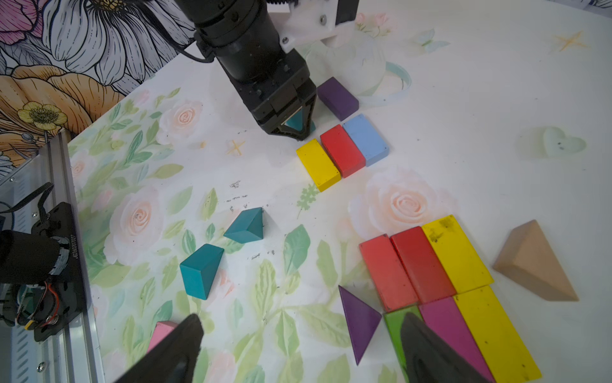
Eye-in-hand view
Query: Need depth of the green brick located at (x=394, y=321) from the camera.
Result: 7.2 in
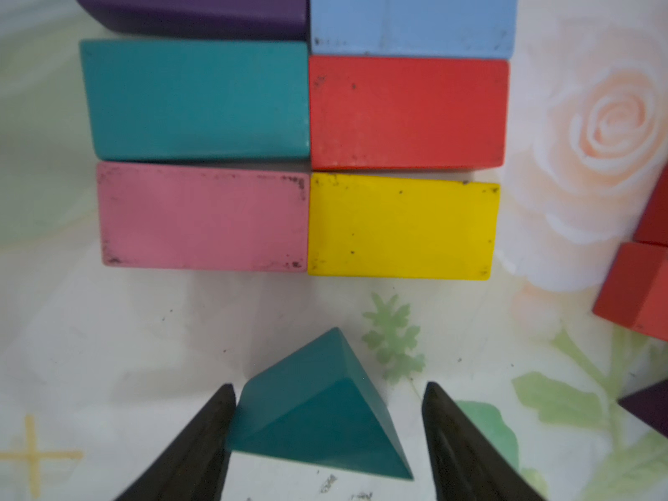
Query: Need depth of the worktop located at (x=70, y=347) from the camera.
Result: 3.9 in
